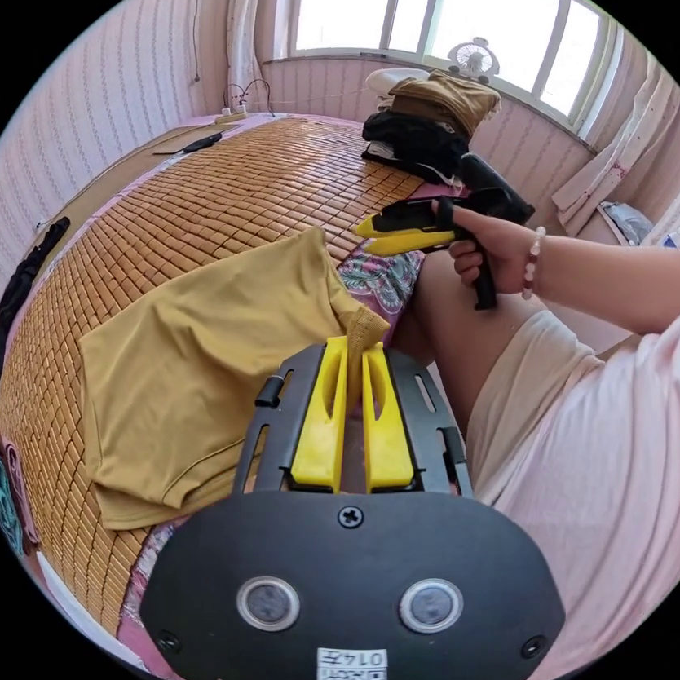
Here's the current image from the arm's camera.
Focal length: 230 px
[request] How much distance separates the camera from point 200,157?
Options: 608mm | 325mm
[reply] 608mm
[request] How much distance separates the camera from point 369,153?
Options: 537mm | 857mm
[reply] 537mm
[request] How much distance separates the camera from point 509,268?
Options: 198mm | 371mm
[reply] 198mm
[request] How much distance separates the camera from point 377,463?
Options: 63mm | 132mm | 275mm | 574mm
[reply] 63mm
[request] How much distance separates the camera from point 312,214?
Options: 259mm | 415mm | 665mm
[reply] 415mm
[request] How much distance separates the camera from point 526,375?
Options: 113mm | 67mm | 190mm
[reply] 190mm
